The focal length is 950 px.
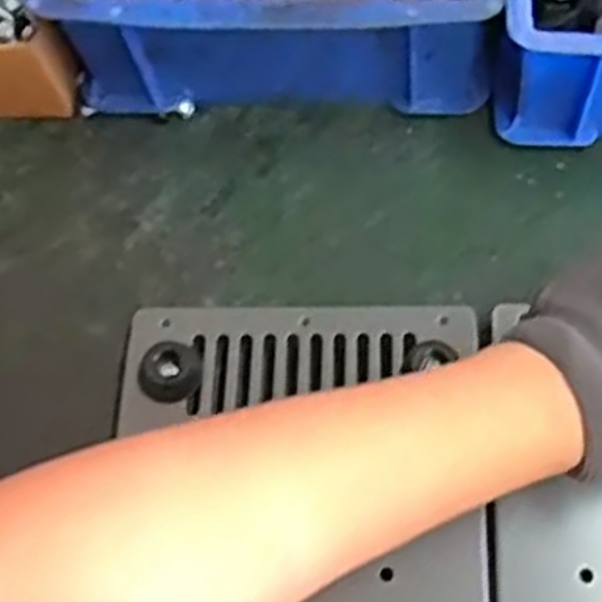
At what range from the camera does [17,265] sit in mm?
460

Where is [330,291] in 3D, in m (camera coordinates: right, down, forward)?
(0.014, -0.005, 0.439)

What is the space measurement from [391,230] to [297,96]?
0.289 feet

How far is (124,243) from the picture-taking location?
458mm

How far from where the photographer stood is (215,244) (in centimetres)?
45.4

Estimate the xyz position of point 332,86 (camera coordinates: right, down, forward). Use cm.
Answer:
(1.6, -10.6, 46.8)

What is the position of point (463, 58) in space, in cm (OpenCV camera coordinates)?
(7.6, -11.3, 43.2)

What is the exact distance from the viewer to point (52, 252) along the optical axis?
0.461 metres

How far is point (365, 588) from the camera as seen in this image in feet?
1.225

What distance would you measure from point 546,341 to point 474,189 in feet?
0.426

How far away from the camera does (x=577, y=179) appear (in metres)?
0.444

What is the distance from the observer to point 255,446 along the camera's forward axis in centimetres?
31.4

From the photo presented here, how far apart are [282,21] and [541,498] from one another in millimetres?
224

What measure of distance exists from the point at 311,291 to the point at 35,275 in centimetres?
12.6

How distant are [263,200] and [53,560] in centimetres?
21.8

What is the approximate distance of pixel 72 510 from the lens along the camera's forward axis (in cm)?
29.5

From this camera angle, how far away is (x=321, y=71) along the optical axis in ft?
1.485
